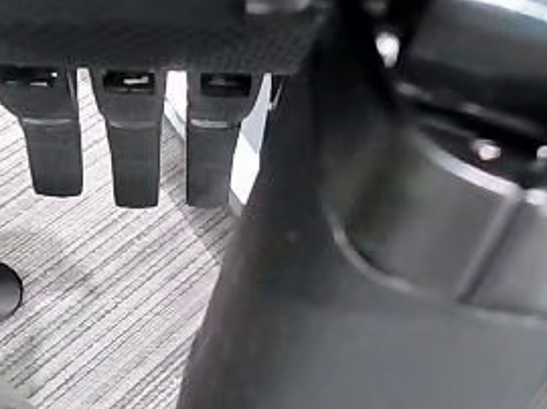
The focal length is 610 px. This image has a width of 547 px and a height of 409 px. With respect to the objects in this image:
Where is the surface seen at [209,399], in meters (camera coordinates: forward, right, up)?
(0.080, -0.009, -0.026)

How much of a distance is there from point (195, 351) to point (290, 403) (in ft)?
0.06

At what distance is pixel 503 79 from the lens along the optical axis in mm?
60

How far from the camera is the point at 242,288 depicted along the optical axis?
7.2cm

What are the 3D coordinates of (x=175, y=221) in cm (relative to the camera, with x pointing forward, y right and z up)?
(65.3, -10.6, -1.9)

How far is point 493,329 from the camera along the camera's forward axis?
0.211 feet

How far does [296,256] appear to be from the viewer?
0.07 meters

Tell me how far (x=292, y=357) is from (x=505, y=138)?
3.1 centimetres

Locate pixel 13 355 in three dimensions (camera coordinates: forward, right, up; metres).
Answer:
(0.548, -0.248, -0.143)

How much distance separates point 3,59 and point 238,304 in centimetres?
4.3

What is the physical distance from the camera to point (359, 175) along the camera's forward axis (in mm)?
59

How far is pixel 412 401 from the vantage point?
7.0 centimetres

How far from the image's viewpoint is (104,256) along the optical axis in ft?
1.99

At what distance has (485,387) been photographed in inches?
2.73

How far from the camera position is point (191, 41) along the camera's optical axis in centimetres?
7.0
